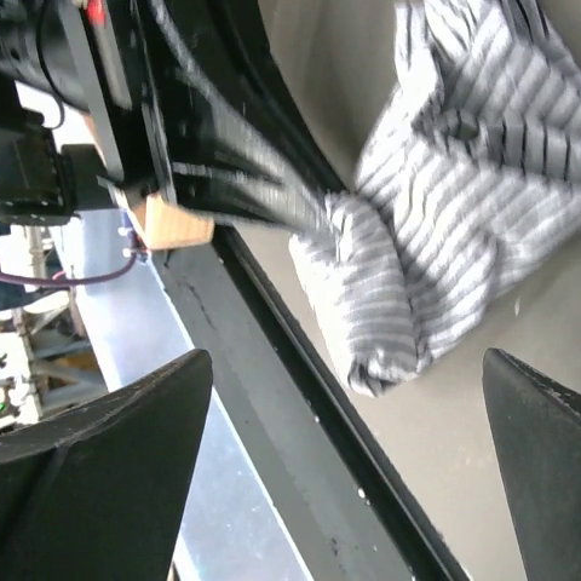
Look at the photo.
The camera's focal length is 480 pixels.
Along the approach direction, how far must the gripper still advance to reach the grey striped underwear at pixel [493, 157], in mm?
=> roughly 38 mm
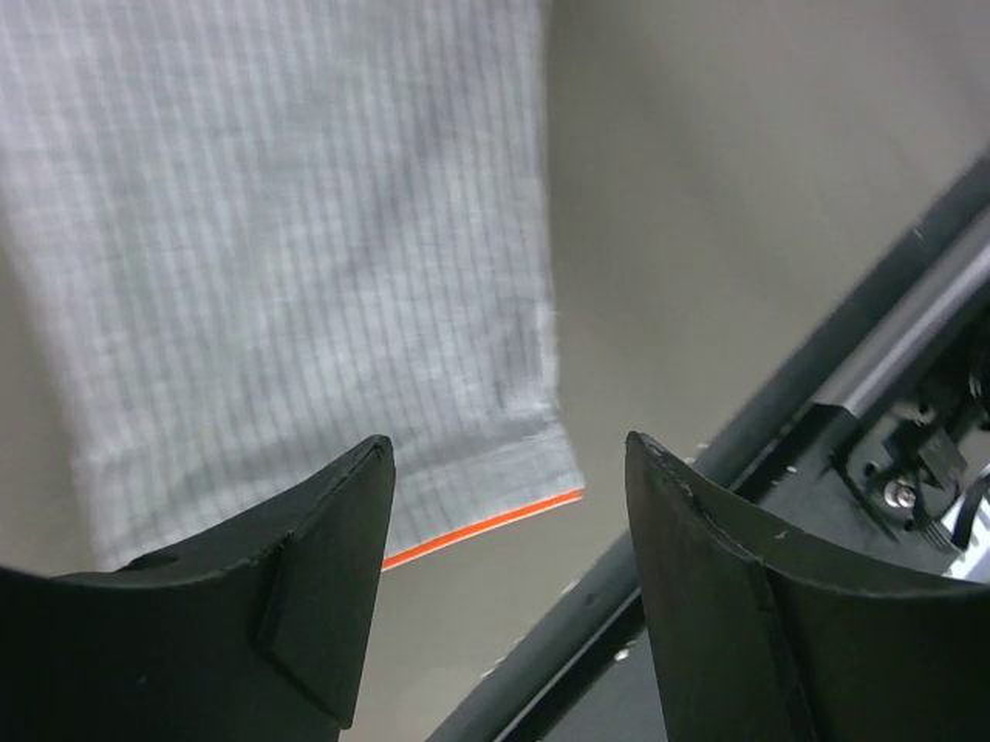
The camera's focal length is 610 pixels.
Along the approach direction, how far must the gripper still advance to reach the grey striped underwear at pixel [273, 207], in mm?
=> roughly 88 mm
